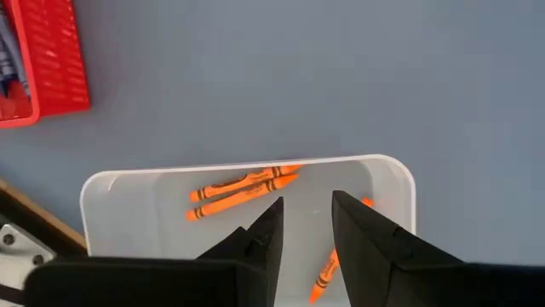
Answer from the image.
Input: Depth-wise, the white tray at x=111, y=205 or the spot at x=196, y=45: which comes first?
Output: the white tray at x=111, y=205
Input: Does the spot at x=157, y=55 or the spot at x=39, y=102 sit farther from the camera?
Output: the spot at x=157, y=55
Input: distance camera the spot at x=211, y=171
Output: approximately 21.6 centimetres
Input: Quick one: depth of the spot at x=18, y=47?
Output: approximately 22.0 centimetres
Input: Tell me how far into the scene the spot at x=324, y=236 sits, measured from the camera.
Output: approximately 21.0 centimetres
